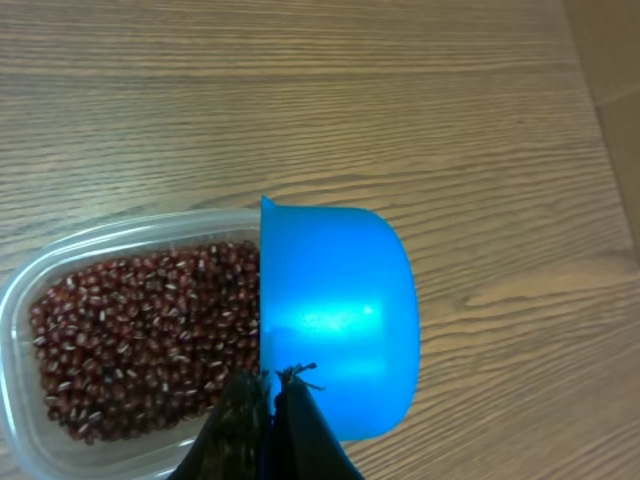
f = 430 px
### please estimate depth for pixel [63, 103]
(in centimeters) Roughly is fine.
25 centimetres

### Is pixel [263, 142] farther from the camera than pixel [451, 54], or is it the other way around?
pixel [451, 54]

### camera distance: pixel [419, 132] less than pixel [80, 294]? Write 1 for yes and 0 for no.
0

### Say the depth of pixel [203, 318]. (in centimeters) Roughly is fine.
23 centimetres

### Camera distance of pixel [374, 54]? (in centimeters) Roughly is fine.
38 centimetres

